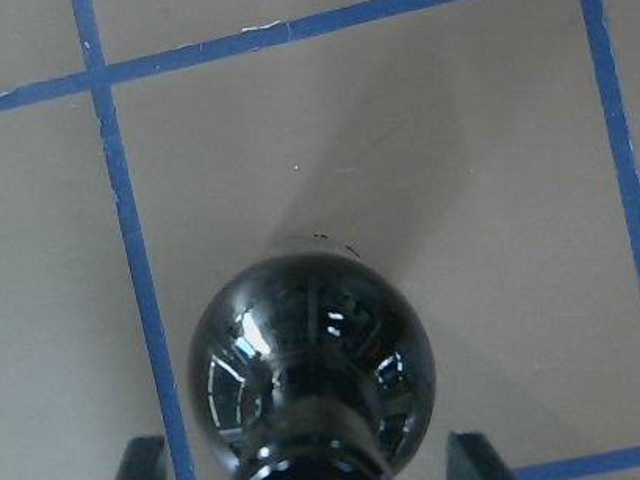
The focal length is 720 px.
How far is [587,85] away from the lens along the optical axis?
35.3 cm

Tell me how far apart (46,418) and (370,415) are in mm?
253

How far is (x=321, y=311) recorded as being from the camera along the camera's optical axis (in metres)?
0.20

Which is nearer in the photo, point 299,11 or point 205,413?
point 205,413

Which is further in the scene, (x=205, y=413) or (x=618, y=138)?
(x=618, y=138)

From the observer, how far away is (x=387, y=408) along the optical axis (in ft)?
0.63

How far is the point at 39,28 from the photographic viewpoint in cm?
34.7

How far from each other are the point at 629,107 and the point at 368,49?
0.416ft

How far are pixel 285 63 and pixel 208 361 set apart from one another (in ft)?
0.63

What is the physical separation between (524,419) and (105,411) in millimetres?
208

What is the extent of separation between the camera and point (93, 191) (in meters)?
0.35

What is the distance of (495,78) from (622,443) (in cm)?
18.7

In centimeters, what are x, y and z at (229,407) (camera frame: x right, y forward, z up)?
(-2.4, 19.2, -4.4)

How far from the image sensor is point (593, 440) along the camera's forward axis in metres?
0.37

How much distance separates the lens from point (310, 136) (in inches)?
13.93

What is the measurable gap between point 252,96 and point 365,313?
0.592 ft

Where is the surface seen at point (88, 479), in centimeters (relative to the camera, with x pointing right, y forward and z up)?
(-11.8, 36.8, -12.3)

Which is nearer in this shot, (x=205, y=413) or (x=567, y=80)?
(x=205, y=413)

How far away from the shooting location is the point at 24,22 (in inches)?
13.65

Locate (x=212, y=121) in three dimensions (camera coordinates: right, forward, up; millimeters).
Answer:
(-53, 352, 59)

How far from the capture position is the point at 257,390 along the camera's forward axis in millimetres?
181
